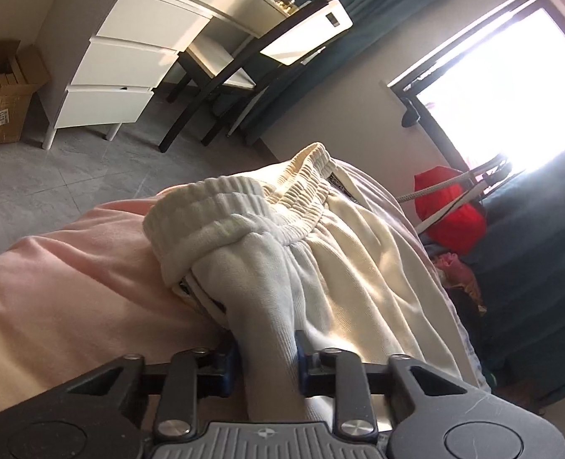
Of the spot at (310, 35) and the spot at (427, 100), the one with the larger depth is the spot at (427, 100).
Of the two, the spot at (92, 117) and the spot at (523, 318), the farther is the spot at (523, 318).
The distance separating the spot at (310, 35) and the spot at (481, 109) is roughly one hundred thirteen centimetres.
From the lens, the spot at (252, 137) is about one hundred eighty-eight centimetres away.
The camera's distance to the spot at (481, 109) comes out to one hundred forty-eight centimetres.
The estimated depth of the spot at (88, 91) from the camera is seventy-seven centimetres.
The segment joining the spot at (427, 100) and the spot at (523, 318) has a length of one hundred forty centimetres.
